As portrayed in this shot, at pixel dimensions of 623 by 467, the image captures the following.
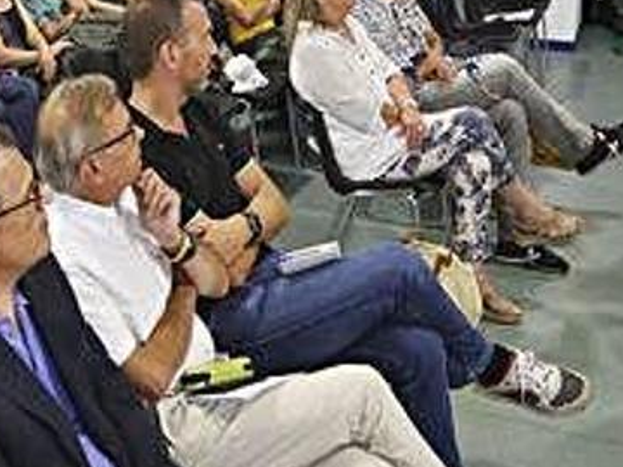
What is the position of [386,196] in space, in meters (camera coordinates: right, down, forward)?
(0.27, -0.13, 4.72)

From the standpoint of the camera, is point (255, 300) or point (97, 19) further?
point (97, 19)

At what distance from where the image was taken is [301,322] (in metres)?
2.60

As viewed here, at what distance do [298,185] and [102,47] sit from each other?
1005mm

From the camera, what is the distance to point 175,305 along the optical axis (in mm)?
2299

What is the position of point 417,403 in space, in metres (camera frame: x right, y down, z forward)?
(0.21, 0.33, 2.55)

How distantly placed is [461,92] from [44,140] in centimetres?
256

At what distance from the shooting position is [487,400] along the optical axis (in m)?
3.34

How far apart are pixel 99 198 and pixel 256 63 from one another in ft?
10.7

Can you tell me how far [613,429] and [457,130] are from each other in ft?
3.73

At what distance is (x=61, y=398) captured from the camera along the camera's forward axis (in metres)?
1.86

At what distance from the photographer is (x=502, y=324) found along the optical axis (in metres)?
3.83

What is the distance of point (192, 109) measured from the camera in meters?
2.97

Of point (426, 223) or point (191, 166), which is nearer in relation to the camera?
point (191, 166)

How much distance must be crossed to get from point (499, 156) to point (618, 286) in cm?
55

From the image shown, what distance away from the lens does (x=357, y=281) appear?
8.51 ft

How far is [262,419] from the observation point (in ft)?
7.13

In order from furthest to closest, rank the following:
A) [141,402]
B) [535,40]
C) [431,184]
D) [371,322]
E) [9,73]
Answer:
[535,40], [9,73], [431,184], [371,322], [141,402]

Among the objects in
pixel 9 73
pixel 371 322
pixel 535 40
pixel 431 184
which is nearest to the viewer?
pixel 371 322

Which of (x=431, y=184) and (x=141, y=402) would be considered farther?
(x=431, y=184)

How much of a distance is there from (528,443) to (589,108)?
12.1ft

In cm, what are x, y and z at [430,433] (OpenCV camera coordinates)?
(23, 39, 256)

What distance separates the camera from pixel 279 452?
2.17m
